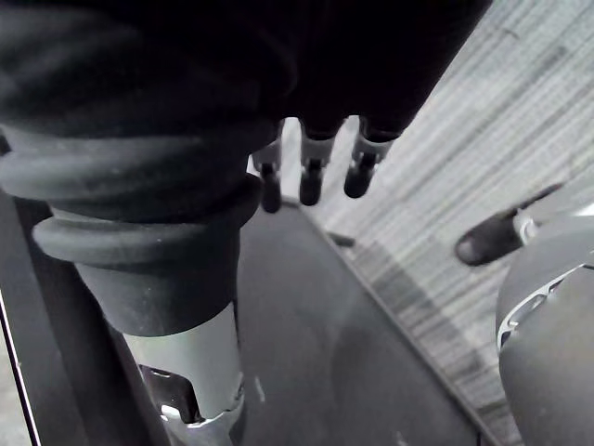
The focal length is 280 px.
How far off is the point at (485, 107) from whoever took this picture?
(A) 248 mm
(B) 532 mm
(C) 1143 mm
B
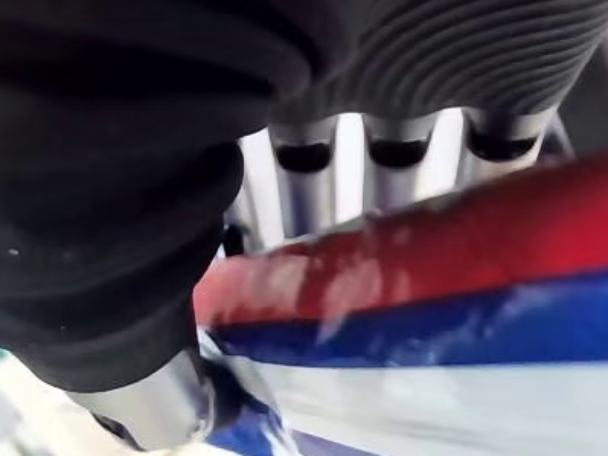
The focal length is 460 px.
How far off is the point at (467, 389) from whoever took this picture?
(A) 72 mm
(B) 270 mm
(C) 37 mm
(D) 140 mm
A
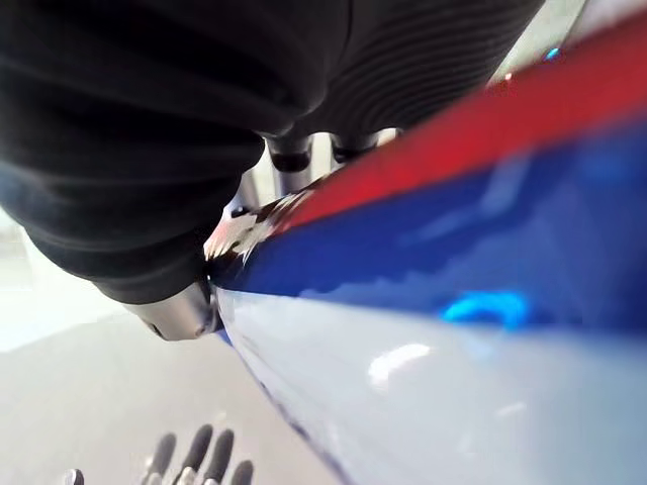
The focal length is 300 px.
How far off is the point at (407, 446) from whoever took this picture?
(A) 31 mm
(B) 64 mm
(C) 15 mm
B
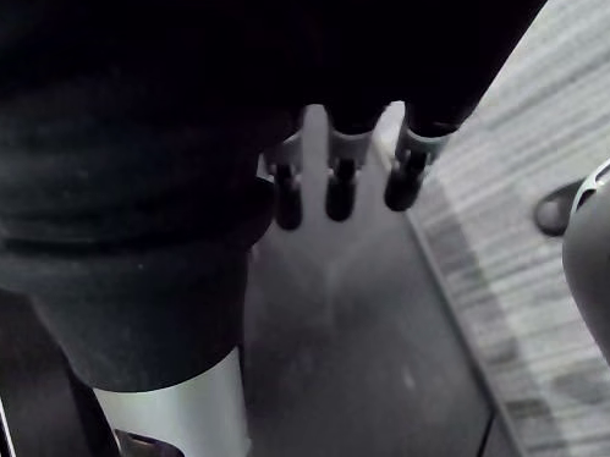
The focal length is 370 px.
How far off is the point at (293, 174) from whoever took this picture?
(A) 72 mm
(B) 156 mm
B
